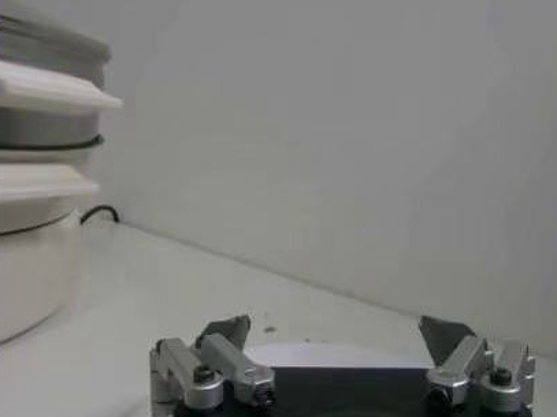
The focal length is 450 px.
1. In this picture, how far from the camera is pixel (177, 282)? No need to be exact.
20 inches
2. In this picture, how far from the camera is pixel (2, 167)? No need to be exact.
11 inches
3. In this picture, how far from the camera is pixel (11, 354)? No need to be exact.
13 inches
